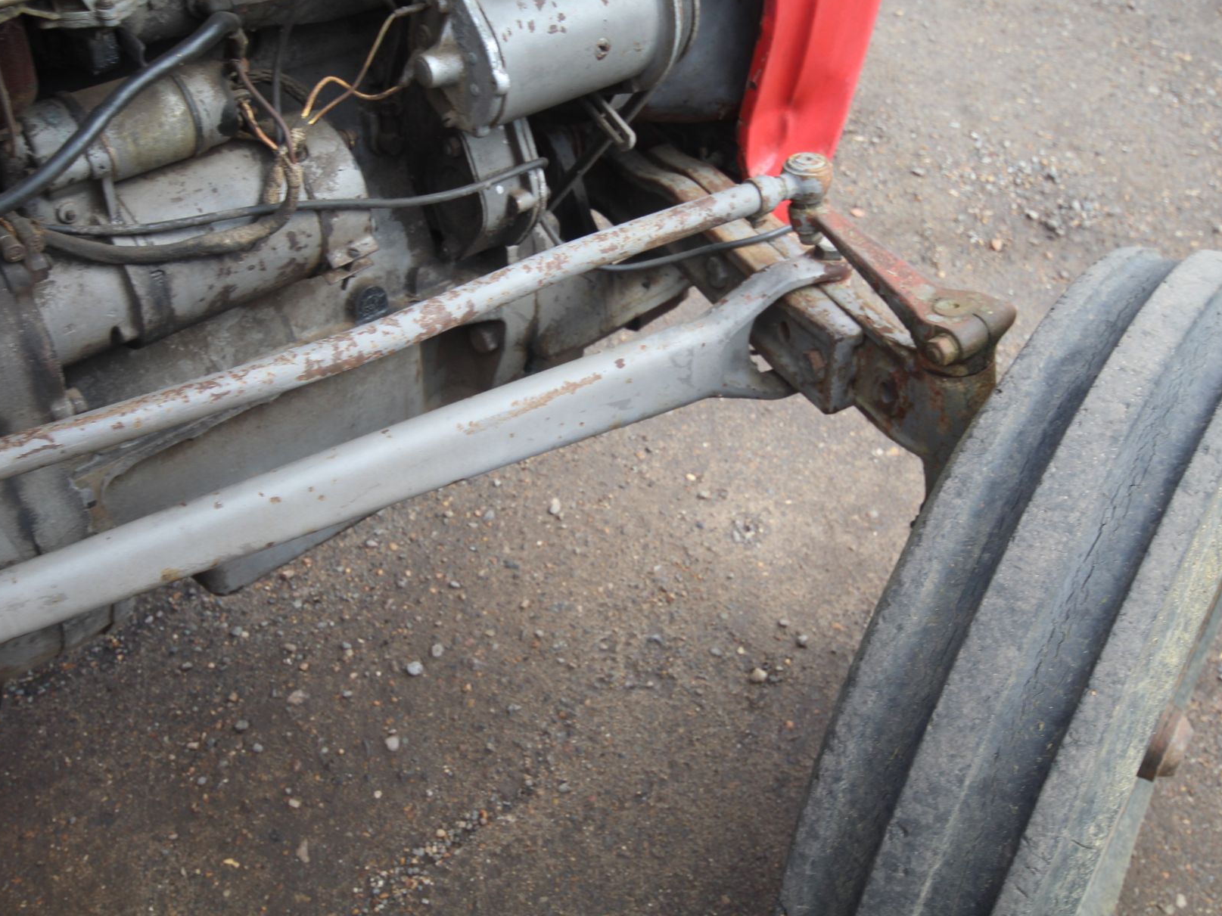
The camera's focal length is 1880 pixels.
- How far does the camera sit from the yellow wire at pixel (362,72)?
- ~4.1 ft
